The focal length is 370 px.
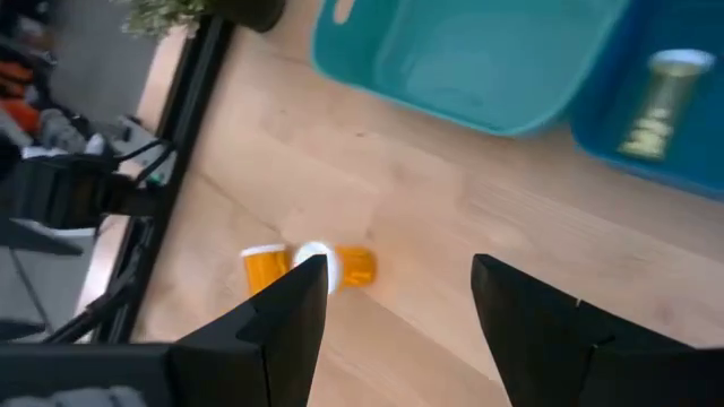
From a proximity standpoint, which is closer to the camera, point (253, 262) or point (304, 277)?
point (304, 277)

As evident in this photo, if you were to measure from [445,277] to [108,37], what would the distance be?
3.312m

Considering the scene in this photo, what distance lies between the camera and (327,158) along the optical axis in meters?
0.376

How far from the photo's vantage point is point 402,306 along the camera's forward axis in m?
0.316

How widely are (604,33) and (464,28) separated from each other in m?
0.141

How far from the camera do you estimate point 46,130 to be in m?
2.386

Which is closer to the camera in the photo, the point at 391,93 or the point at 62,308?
the point at 391,93

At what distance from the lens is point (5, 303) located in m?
3.146

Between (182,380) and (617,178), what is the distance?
0.279m

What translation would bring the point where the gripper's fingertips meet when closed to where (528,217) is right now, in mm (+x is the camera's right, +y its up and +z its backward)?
(111, 10, -159)

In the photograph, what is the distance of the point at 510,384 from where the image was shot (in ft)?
0.274

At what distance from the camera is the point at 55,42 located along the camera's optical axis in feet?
10.617

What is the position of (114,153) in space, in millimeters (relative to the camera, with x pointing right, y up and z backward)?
(-389, 82, -567)

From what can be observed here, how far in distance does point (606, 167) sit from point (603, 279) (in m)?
0.075

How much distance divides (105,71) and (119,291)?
282.0 cm

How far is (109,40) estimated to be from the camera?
263.6 centimetres

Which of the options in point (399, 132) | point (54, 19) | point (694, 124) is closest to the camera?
point (694, 124)

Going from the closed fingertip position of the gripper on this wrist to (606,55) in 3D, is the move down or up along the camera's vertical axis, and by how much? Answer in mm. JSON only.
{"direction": "up", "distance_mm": 103}

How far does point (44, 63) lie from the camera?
10.384ft

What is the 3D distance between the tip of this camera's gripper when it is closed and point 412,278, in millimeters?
212

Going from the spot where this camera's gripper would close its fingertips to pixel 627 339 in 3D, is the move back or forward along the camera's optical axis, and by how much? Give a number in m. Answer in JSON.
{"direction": "back", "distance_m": 0.051}

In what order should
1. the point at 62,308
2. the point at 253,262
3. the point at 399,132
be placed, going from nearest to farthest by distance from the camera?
the point at 399,132 < the point at 253,262 < the point at 62,308

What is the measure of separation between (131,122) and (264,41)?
0.896 ft

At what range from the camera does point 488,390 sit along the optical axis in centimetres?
27.2

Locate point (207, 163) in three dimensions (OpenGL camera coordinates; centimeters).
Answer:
(-20.8, 5.7, -48.6)

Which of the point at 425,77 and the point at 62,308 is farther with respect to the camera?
the point at 62,308

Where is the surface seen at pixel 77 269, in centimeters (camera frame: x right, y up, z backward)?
(-197.9, -44.3, -250.1)
